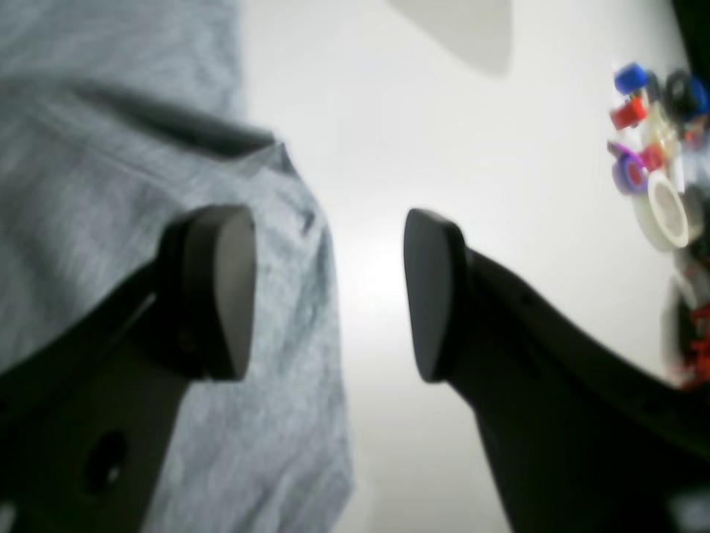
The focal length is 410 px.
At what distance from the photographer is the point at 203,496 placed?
202 millimetres

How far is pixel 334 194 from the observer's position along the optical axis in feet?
0.949

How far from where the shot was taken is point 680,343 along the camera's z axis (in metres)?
0.558

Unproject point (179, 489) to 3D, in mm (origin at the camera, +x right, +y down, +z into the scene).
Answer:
(-88, 111, 196)

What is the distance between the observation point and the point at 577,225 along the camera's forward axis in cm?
49.6

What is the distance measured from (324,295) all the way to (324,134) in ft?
0.392

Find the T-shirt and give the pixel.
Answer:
(3, 186)

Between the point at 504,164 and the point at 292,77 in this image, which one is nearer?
the point at 292,77

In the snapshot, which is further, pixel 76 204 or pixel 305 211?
pixel 305 211

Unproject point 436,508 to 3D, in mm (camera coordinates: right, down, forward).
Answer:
(55, 165, 280)

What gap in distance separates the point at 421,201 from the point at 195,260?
0.921 feet

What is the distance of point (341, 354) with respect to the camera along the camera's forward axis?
0.865 ft

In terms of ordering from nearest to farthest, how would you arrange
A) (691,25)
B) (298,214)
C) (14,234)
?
(14,234) < (298,214) < (691,25)

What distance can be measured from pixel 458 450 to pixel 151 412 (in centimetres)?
27.5

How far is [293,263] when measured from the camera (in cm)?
25.0

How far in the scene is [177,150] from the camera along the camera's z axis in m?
0.221

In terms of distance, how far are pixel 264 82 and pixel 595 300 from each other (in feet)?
1.385

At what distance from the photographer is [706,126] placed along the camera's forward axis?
2.610 ft
